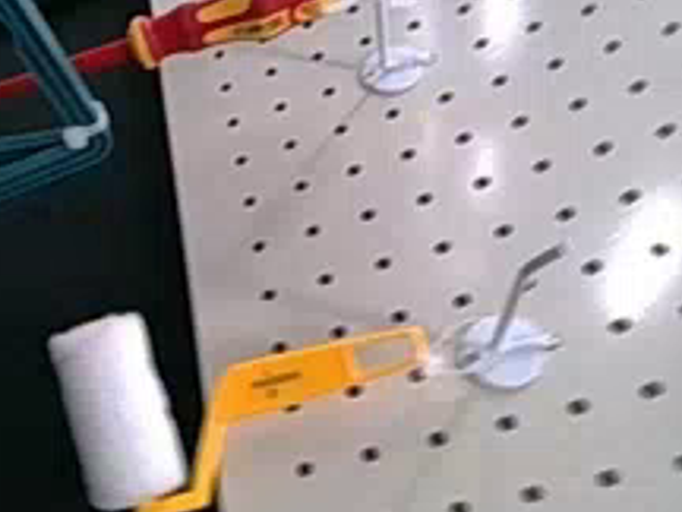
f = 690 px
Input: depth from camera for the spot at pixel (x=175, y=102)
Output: 0.413 meters
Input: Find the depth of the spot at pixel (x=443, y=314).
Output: 0.327 meters
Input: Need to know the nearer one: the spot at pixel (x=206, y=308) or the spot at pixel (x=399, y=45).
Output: The spot at pixel (x=206, y=308)
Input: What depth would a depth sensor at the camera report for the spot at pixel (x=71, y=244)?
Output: 0.389 meters
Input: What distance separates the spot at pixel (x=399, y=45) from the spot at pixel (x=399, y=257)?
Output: 0.137 meters
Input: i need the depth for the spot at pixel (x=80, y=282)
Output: 0.377 meters
